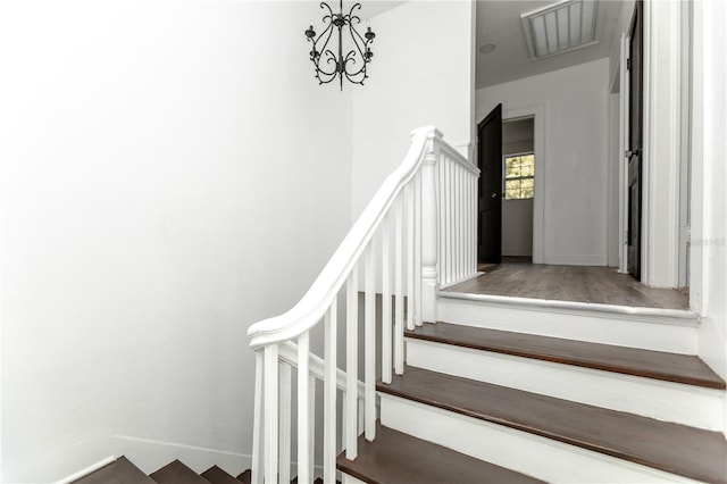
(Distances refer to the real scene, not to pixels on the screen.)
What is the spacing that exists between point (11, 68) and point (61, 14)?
0.32 metres

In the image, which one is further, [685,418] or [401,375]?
[401,375]

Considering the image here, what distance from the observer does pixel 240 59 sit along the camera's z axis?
85.5 inches

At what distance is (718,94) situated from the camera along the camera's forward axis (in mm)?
1046

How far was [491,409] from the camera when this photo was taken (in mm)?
1175

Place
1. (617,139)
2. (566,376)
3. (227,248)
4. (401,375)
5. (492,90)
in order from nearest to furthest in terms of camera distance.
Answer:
(566,376) < (401,375) < (227,248) < (617,139) < (492,90)

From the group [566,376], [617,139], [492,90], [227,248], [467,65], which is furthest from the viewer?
[492,90]

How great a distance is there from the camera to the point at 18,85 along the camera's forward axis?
51.5 inches

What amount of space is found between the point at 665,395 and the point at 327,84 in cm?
293

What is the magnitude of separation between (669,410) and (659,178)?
1.47 metres

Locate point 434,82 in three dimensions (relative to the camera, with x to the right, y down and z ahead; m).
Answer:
(0.59, -1.34, 2.89)

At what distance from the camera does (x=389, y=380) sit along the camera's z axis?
4.54 ft

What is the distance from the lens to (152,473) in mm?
1653

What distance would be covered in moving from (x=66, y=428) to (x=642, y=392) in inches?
85.1

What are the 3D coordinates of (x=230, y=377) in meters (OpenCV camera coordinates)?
(-0.79, 0.81, 2.06)

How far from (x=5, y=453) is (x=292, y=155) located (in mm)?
2065

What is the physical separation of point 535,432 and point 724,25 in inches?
51.8

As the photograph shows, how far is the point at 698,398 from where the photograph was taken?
1.05m

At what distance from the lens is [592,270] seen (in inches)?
125

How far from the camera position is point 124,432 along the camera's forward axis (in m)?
1.58

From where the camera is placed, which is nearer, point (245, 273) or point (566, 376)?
point (566, 376)

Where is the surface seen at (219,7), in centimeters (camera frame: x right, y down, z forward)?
(-85, -140, 205)
